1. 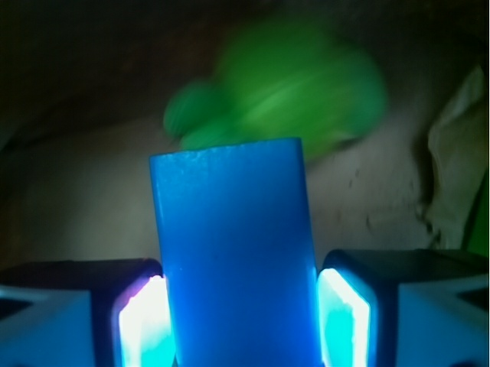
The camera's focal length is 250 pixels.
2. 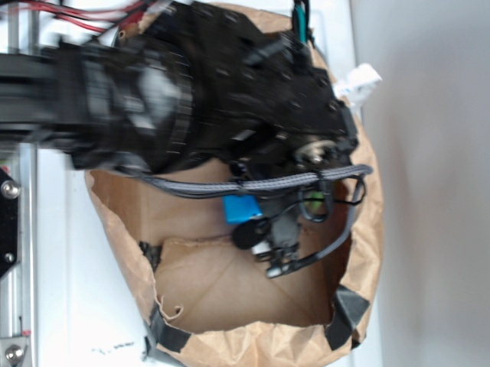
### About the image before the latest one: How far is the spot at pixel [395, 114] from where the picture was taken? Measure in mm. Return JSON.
{"answer_mm": 108}

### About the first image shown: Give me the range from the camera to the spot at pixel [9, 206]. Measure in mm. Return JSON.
{"answer_mm": 124}

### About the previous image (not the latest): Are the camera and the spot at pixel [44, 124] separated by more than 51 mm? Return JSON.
{"answer": true}

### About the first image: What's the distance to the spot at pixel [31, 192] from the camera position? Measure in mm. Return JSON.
{"answer_mm": 123}

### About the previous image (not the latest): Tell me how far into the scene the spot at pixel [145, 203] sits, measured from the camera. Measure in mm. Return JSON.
{"answer_mm": 117}

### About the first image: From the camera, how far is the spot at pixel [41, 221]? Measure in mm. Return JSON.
{"answer_mm": 122}

